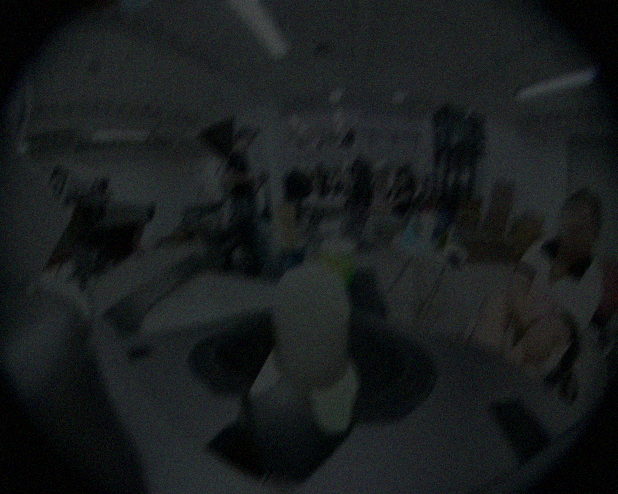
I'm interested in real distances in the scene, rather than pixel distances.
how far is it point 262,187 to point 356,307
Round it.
about 324 cm
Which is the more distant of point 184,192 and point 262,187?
point 184,192
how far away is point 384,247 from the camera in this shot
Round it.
about 234 cm
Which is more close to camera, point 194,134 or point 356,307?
point 356,307
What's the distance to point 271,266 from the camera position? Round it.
about 48 cm
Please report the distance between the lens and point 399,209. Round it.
about 188 cm
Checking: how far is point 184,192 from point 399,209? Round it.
about 605 cm
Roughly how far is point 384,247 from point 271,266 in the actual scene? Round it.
about 232 cm
